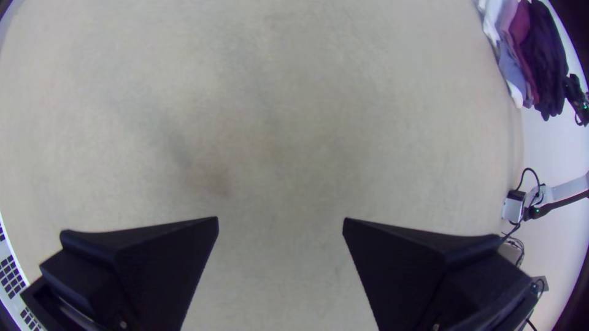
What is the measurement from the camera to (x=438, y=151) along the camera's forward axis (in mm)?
187

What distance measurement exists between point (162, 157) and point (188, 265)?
8.5 cm

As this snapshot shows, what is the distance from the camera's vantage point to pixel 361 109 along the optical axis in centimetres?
15.8

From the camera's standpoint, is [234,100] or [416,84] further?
[416,84]

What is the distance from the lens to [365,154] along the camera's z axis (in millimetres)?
164

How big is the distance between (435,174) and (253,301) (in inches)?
8.95

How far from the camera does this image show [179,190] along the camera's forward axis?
13.6cm

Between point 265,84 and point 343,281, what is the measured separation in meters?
0.185

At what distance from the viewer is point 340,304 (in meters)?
0.181

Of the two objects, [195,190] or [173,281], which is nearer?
[173,281]

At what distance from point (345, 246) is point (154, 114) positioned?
0.184m

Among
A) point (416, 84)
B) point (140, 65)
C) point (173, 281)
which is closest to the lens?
point (173, 281)

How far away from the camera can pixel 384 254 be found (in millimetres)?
69

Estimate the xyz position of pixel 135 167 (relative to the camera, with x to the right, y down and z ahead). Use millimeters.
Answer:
(-103, -2, 126)

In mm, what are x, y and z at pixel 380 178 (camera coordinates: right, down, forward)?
(87, 8, 170)

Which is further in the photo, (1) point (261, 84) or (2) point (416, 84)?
(2) point (416, 84)

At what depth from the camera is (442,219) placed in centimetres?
20.3

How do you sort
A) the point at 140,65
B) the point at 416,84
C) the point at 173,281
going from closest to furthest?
the point at 173,281 < the point at 140,65 < the point at 416,84

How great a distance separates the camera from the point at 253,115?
141mm

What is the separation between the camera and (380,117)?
163 millimetres

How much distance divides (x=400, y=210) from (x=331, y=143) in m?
0.103

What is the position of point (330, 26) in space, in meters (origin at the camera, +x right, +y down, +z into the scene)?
(0.042, -0.120, 0.144)

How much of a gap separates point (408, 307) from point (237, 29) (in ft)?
0.608
